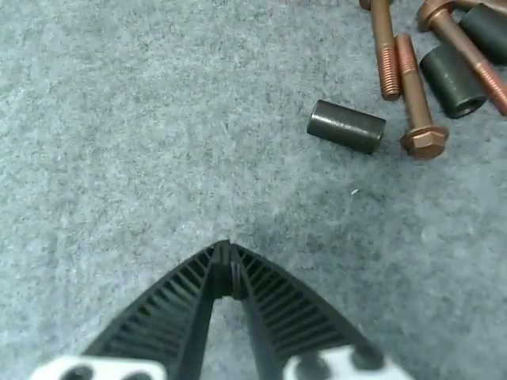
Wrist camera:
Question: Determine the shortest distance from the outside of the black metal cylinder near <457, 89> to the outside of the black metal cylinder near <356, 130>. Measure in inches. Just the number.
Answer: 1.3

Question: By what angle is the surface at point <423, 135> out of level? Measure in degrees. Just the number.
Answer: 14

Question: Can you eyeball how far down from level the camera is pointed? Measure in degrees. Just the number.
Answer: 68

